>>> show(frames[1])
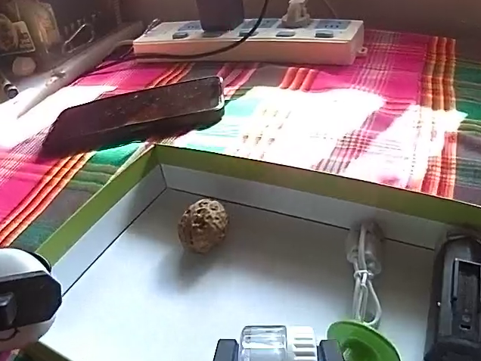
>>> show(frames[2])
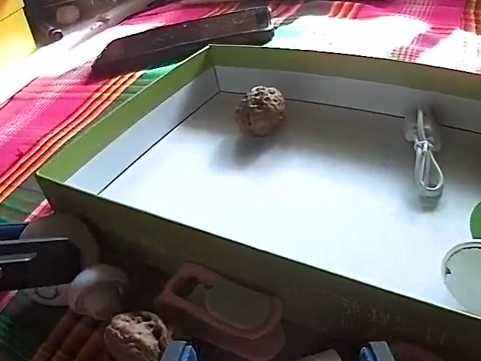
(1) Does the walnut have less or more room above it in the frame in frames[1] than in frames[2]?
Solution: More.
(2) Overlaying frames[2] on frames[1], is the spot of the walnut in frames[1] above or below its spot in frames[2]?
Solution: Below.
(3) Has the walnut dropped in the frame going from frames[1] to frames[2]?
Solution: No.
